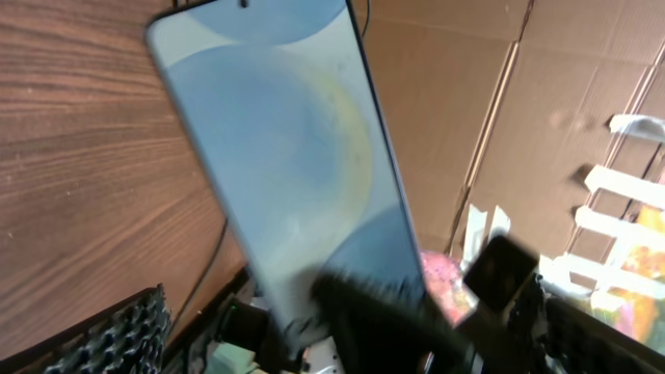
What translation, sideways and vertical only, points the jaws at the phone seen at (x=260, y=58), in metres? Move 0.026 metres to the left and 0.060 metres up to align with the phone seen at (x=260, y=58).
Please estimate how far the phone seen at (x=260, y=58) lies ahead of the gripper tips along its pointing axis. Use metres. 0.063 metres or so.
